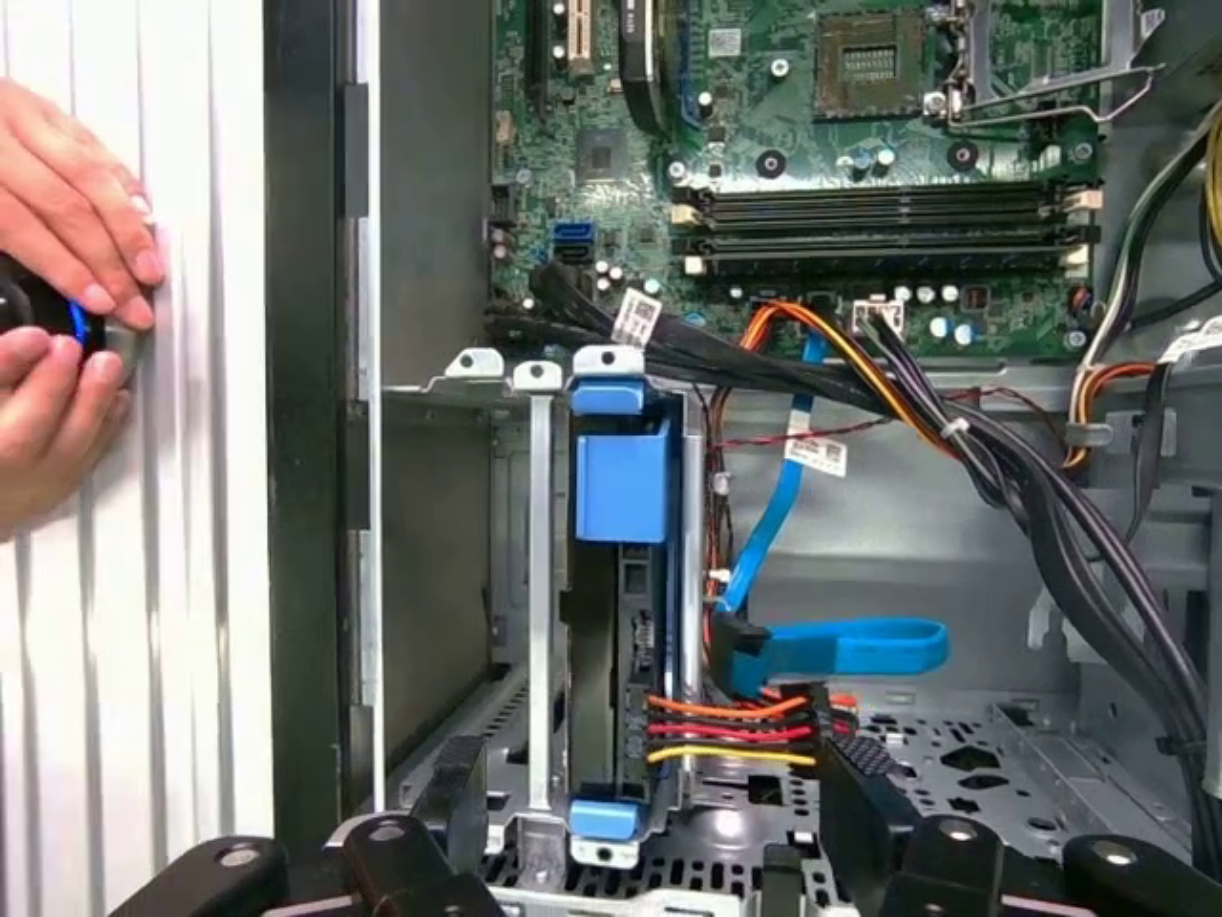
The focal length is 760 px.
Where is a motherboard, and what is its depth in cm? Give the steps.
Pixel: (722, 157)
Edges: (494, 173), (1097, 179)
Apparent size = √((1097 - 494)² + (179 - 173)²) = 603 px
Physical size ≈ 24.3 cm
Distance = focal length · physical size / apparent size = 760 · 24.3 / 603 = 30.6 cm
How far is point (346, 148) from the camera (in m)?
0.18
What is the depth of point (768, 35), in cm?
31.0
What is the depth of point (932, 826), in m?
0.11
